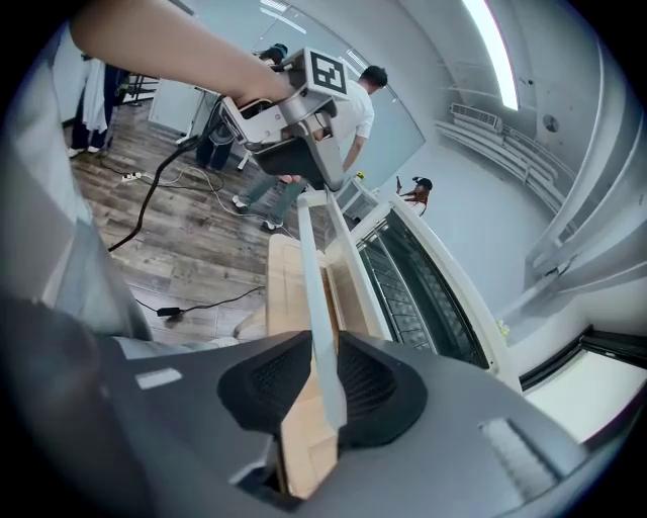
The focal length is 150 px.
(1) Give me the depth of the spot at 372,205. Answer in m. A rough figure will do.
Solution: 2.71 m
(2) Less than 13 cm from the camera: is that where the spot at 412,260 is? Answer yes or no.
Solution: No
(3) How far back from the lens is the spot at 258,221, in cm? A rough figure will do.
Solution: 144 cm
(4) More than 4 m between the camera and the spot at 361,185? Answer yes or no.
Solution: No
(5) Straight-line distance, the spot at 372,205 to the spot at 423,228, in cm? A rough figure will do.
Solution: 273 cm
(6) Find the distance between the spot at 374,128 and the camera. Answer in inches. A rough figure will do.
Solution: 80 in
